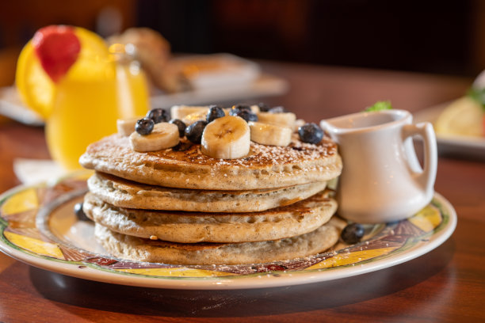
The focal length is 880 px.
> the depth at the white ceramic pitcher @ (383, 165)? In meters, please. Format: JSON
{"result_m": 0.522}
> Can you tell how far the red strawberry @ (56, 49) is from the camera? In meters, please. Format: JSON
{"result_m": 0.651}
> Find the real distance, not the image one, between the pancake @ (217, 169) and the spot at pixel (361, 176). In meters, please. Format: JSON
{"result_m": 0.099}
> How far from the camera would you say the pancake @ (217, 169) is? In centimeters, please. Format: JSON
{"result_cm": 47.3}
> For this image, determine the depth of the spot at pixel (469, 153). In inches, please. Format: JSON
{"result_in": 28.0}
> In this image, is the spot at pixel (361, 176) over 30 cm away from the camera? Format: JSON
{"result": true}
